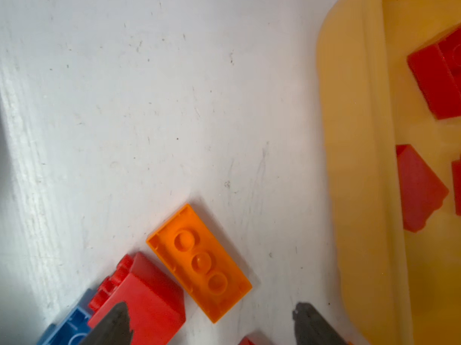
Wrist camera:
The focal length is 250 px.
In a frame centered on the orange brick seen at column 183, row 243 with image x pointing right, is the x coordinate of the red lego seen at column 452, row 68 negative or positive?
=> Positive
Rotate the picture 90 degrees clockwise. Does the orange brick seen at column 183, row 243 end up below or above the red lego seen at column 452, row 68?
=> Above
